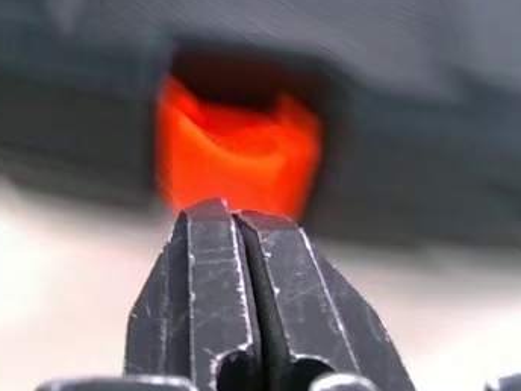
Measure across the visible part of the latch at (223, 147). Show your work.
True size ≈ 3.3 cm
Opposite edges: (156, 143), (322, 153)
Size in pixels = √((322 - 156)² + (153 - 143)²) = 166 px
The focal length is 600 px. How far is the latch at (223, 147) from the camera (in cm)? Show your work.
Depth = focal length · true size / size in pixels = 600 · 3.3 / 166 = 11.9 cm
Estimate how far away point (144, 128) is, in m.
0.117
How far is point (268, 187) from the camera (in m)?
0.118
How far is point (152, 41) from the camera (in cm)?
11.1
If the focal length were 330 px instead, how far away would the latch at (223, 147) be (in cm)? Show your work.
Depth = focal length · true size / size in pixels = 330 · 3.3 / 166 = 6.6 cm
